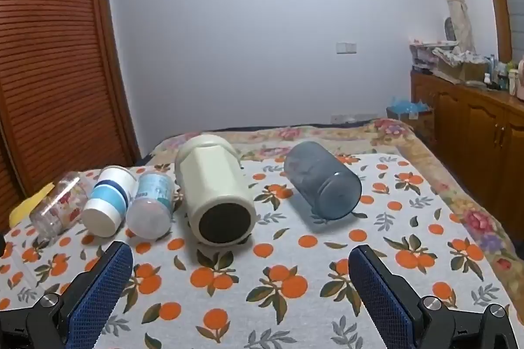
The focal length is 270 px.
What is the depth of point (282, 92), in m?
2.139
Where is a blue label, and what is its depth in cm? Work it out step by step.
Position in the image: (156, 187)
Opposite edges: (138, 185), (172, 193)
Span in pixels = sqrt((172 - 138)**2 + (193 - 185)**2) = 35 px
True span ~ 4.4 cm
Distance = focal length * true span / span in pixels = 270 * 4.4 / 35 = 33.9 cm
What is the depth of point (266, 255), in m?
0.263
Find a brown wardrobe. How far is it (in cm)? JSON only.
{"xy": [25, 118], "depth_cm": 72.0}
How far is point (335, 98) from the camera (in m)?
2.091
